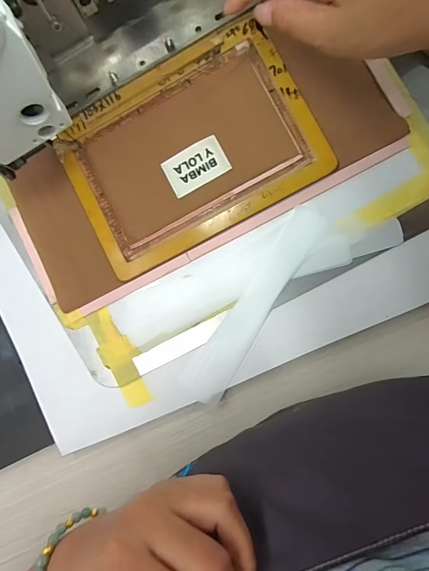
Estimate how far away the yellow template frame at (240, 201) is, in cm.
31.4
